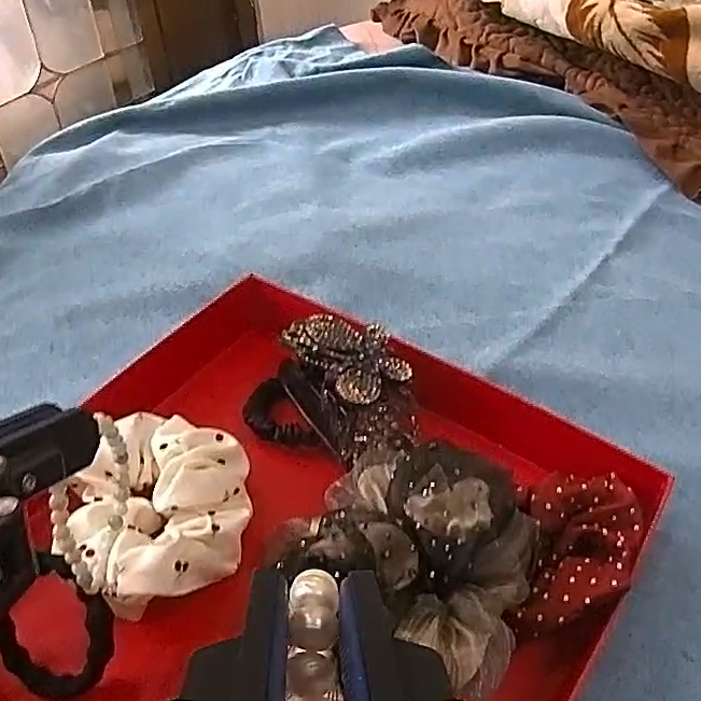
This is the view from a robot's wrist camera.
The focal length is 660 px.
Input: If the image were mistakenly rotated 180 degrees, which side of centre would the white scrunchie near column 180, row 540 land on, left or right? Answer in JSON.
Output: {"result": "right"}
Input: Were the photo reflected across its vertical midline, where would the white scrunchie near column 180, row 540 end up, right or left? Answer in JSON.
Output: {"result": "right"}
